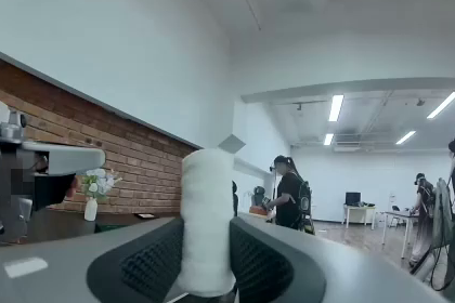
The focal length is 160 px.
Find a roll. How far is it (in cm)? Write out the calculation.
Location: (208, 199)
Edges: (183, 222), (229, 222)
Size in pixels = 229 − 183 = 46 px
True size ≈ 3.0 cm
Distance = focal length × true size / size in pixels = 160 × 3.0 / 46 = 10.4 cm
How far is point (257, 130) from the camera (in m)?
2.909
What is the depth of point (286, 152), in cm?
514.3
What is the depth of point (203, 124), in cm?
164.1
